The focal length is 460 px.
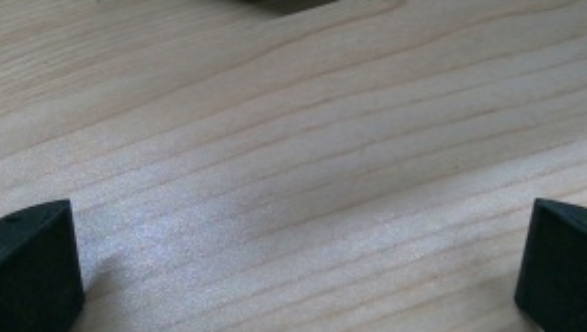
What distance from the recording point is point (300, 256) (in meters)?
0.128

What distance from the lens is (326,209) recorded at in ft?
0.446

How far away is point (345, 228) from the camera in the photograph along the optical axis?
133 millimetres

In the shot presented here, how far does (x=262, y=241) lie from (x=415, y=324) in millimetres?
46

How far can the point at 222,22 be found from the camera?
17.0cm

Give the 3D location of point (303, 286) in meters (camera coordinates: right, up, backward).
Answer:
(0.002, -0.033, -0.124)

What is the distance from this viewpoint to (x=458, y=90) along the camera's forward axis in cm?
15.8

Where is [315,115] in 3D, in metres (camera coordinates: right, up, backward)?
(0.007, 0.016, -0.149)

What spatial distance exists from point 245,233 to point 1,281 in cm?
7.1

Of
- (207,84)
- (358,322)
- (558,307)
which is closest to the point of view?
(558,307)

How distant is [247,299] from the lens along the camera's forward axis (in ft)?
0.398

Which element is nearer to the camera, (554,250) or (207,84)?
(554,250)

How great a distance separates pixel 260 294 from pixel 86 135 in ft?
0.241

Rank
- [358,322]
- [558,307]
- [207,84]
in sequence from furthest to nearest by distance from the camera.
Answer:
[207,84] → [358,322] → [558,307]

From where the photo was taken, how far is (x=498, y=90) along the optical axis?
6.30 inches

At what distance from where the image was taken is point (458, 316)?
12.3cm

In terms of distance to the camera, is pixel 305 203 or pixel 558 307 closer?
pixel 558 307

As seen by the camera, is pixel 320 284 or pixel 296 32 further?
pixel 296 32

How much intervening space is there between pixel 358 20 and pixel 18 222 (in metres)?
0.135

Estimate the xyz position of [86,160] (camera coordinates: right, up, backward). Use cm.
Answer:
(-6.3, 0.2, -13.5)

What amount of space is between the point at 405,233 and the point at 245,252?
46 millimetres

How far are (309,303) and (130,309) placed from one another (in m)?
0.048

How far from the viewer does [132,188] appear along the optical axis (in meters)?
0.132
